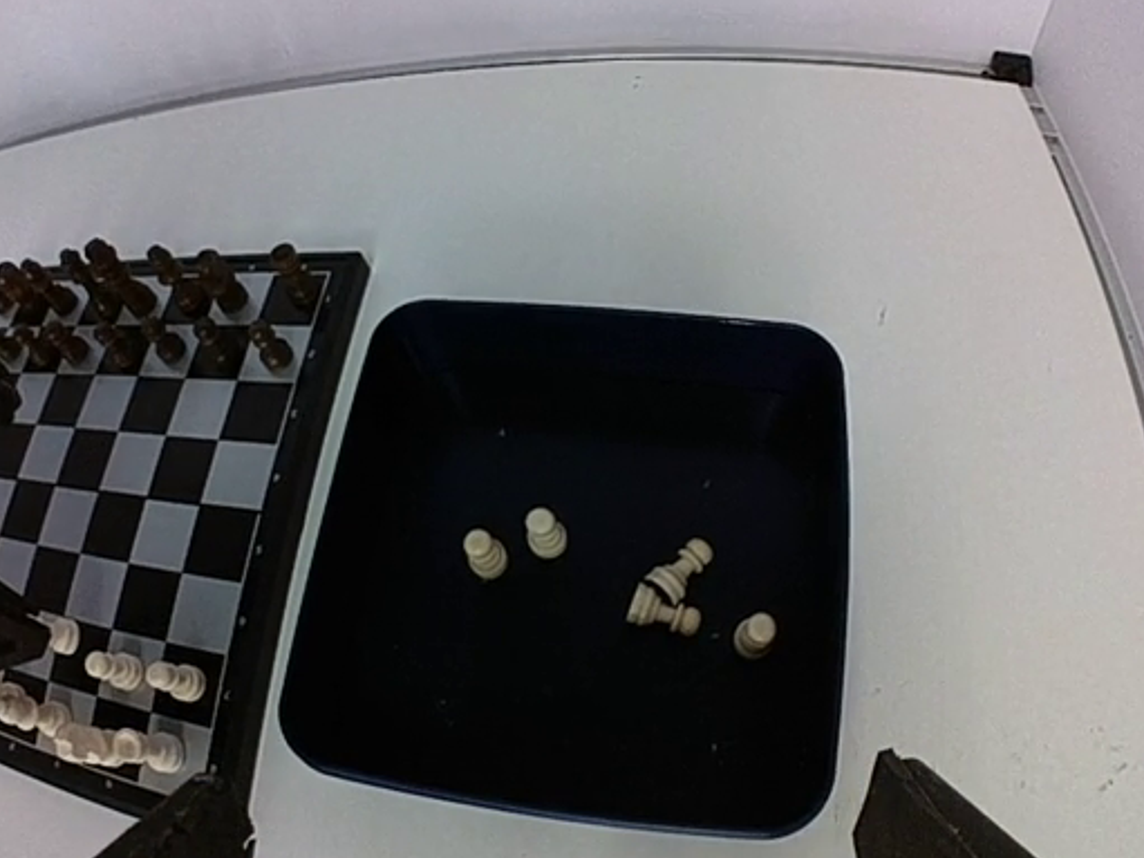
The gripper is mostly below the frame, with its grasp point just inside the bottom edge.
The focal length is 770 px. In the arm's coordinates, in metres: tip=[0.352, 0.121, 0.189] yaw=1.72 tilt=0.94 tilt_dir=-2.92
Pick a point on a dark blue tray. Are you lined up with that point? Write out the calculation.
Dark blue tray: at (511, 693)
Where the gripper would land if it went straight down: (604, 807)
Offset right in the picture ≈ -0.037 m
Offset up in the picture ≈ 0.044 m
Picture right, in the arm's axes = (cos(yaw), sin(yaw)) = (cos(1.72), sin(1.72)) = (-0.149, 0.989)
Picture up, in the arm's axes = (-sin(yaw), cos(yaw)) = (-0.989, -0.149)
Move = offset right × picture right + offset up × picture up = -0.037 × (-0.149, 0.989) + 0.044 × (-0.989, -0.149) = (-0.038, -0.043) m
New position = tip + move = (0.352, 0.121) + (-0.038, -0.043) = (0.314, 0.078) m
Length of the move = √((-0.038)² + (-0.043)²) = 0.057 m
Lined up (within 0.02 m)? 0.057 ≥ 0.02, so no
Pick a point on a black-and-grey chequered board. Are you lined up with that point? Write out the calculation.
Black-and-grey chequered board: at (137, 502)
Where the gripper would land if it went straight down: (604, 807)
Offset right in the picture ≈ -0.214 m
Offset up in the picture ≈ 0.125 m
Picture right, in the arm's axes = (cos(yaw), sin(yaw)) = (cos(1.72), sin(1.72)) = (-0.149, 0.989)
Picture up, in the arm's axes = (-sin(yaw), cos(yaw)) = (-0.989, -0.149)
Move = offset right × picture right + offset up × picture up = -0.214 × (-0.149, 0.989) + 0.125 × (-0.989, -0.149) = (-0.092, -0.230) m
New position = tip + move = (0.352, 0.121) + (-0.092, -0.230) = (0.260, -0.109) m
Length of the move = √((-0.092)² + (-0.230)²) = 0.248 m
Lined up (within 0.02 m)? 0.248 ≥ 0.02, so no
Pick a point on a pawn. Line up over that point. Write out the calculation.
Pawn: at (486, 552)
Where the gripper would land if it went straight down: (604, 807)
Offset right in the picture ≈ -0.042 m
Offset up in the picture ≈ 0.095 m
Picture right, in the arm's axes = (cos(yaw), sin(yaw)) = (cos(1.72), sin(1.72)) = (-0.149, 0.989)
Picture up, in the arm's axes = (-sin(yaw), cos(yaw)) = (-0.989, -0.149)
Move = offset right × picture right + offset up × picture up = -0.042 × (-0.149, 0.989) + 0.095 × (-0.989, -0.149) = (-0.088, -0.056) m
New position = tip + move = (0.352, 0.121) + (-0.088, -0.056) = (0.264, 0.065) m
Length of the move = √((-0.088)² + (-0.056)²) = 0.104 m
Lined up before the move (within 0.02 m)? 0.104 ≥ 0.02, so no
